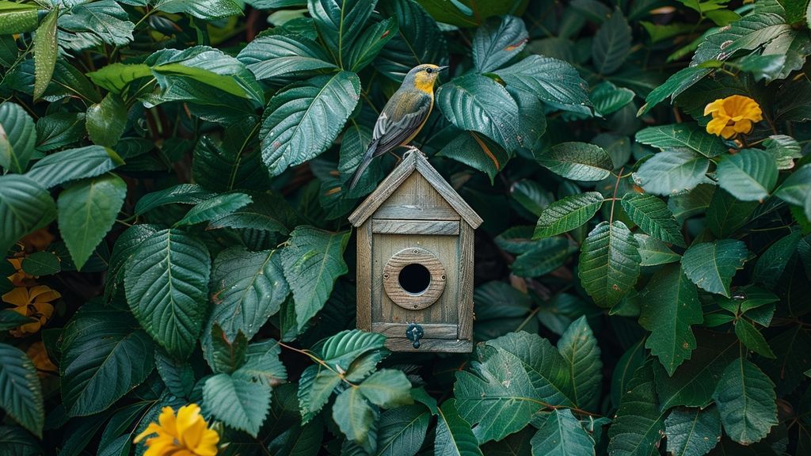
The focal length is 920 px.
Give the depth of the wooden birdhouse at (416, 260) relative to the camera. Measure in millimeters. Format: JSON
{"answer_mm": 950}
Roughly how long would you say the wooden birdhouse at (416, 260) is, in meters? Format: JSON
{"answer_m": 0.206}
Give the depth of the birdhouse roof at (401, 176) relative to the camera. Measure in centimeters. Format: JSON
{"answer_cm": 93.1}
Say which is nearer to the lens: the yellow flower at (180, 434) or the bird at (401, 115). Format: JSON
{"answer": "yellow flower"}
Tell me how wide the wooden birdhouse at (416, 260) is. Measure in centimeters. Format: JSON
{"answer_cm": 11.8}
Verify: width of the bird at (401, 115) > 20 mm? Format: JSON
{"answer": true}
